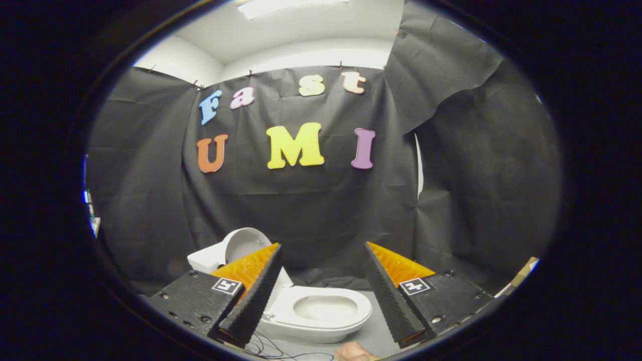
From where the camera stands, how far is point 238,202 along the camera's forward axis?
1.05 meters

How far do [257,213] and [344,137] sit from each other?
33.99 inches

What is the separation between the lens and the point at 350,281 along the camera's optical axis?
1.08 m

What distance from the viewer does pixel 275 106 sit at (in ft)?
3.33

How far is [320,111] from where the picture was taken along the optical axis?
1021 millimetres

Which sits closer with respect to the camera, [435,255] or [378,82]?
[435,255]

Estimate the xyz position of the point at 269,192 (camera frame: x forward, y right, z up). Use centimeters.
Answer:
(104.5, -37.8, -7.3)

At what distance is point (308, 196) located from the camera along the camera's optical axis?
1.06 m

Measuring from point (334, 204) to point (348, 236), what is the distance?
1.010 feet

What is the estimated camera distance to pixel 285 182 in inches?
40.79

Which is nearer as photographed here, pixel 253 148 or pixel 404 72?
pixel 404 72

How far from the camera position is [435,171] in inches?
28.69

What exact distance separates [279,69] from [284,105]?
47.7 centimetres

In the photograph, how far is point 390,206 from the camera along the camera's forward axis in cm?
101.6

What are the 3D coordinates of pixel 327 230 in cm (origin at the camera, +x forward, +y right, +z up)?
(111.2, 1.2, -39.5)

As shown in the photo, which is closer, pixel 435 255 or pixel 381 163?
pixel 435 255

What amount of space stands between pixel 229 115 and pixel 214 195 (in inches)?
28.67
